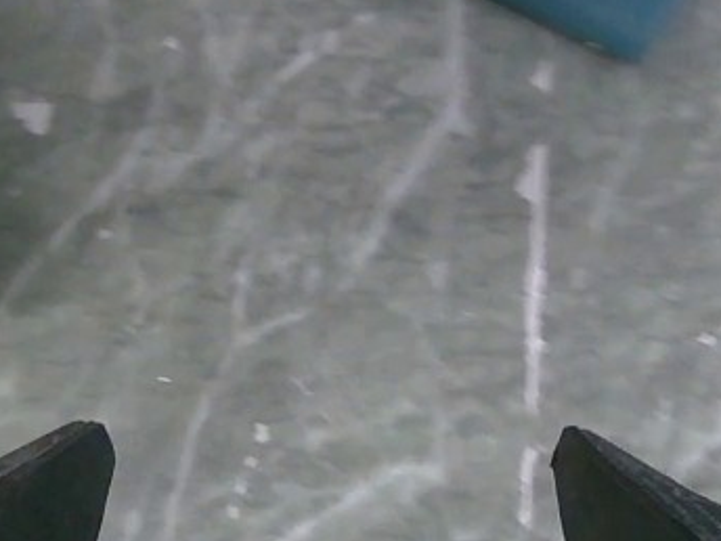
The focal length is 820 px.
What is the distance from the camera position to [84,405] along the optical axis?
288 millimetres

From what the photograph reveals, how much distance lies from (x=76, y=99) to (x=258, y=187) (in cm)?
6.9

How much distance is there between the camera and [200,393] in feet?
0.959

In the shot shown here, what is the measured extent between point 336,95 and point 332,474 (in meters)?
0.137

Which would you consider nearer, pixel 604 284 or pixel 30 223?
pixel 30 223

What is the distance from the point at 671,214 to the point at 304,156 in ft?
0.458

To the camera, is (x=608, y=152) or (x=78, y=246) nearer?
(x=78, y=246)

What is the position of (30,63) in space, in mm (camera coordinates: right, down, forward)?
(-113, -70, 287)

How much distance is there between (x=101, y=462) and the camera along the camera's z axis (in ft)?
0.500

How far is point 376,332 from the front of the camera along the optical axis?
300 millimetres

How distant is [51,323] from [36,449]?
16.5 centimetres

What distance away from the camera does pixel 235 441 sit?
0.963 feet

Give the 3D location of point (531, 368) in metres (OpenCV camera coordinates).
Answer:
(0.064, 0.037, 0.306)

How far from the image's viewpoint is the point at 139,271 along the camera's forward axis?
0.291 metres

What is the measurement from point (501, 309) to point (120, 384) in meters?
0.141

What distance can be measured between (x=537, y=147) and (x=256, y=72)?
0.344 ft

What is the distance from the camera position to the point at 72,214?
0.946 feet

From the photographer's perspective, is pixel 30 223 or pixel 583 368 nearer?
pixel 30 223

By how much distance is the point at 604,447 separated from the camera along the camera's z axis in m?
0.132

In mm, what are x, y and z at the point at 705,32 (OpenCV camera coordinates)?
(129, -88, 314)

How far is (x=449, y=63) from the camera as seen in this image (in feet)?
0.995
